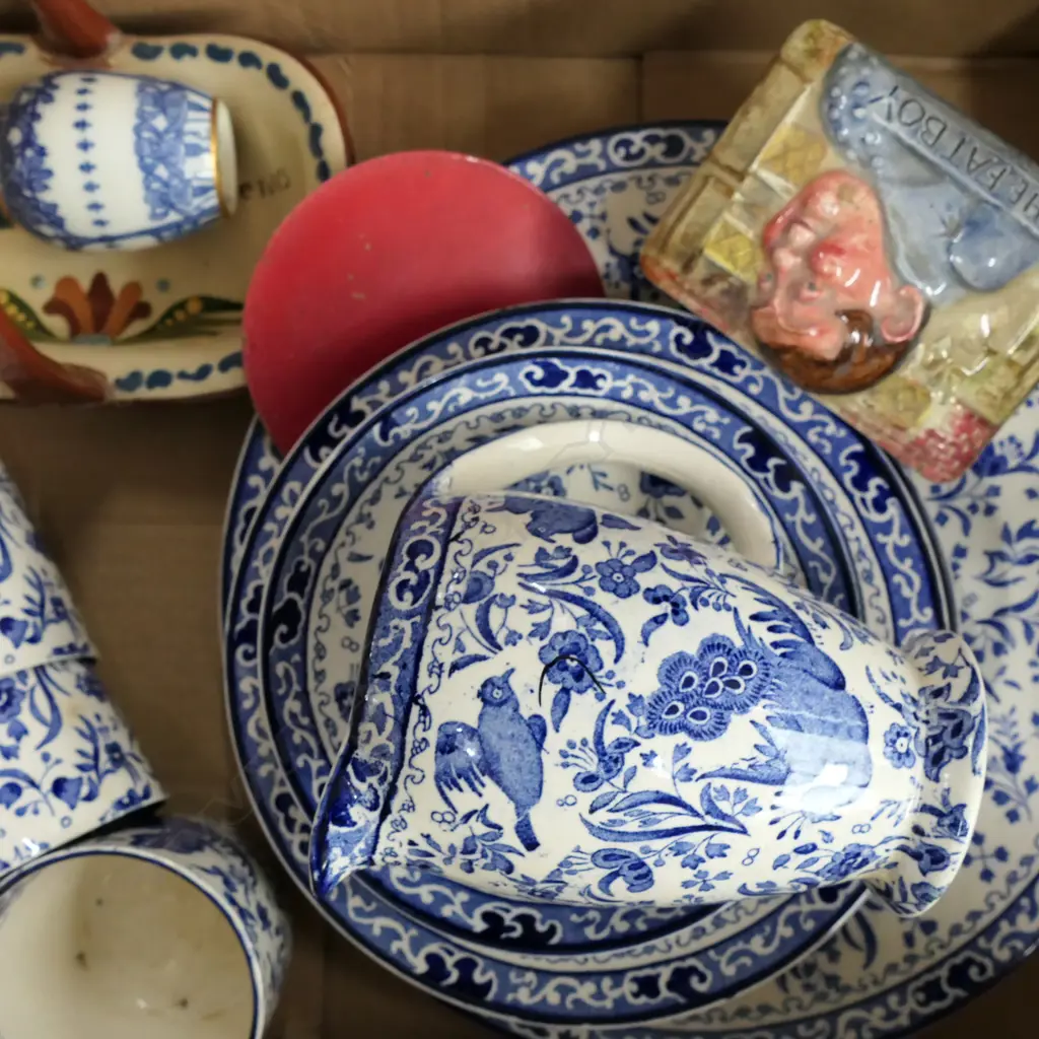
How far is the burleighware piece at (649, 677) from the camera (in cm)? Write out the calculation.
Endpoints: (356, 690), (984, 715)
Actual size ≈ 18.9 cm
Apparent size = √((984 − 356)² + (715 − 690)²) = 628 px
Focal length ≈ 1400 px
Distance from the camera = focal length × actual size / apparent size = 1400 × 18.9 / 628 = 42.1 cm
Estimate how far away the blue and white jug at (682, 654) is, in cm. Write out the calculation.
Endpoints: (355, 698), (986, 698)
Actual size ≈ 19.0 cm
Apparent size = 986 − 355 = 631 px
Distance from the camera = focal length × actual size / apparent size = 1400 × 19.0 / 631 = 42.2 cm
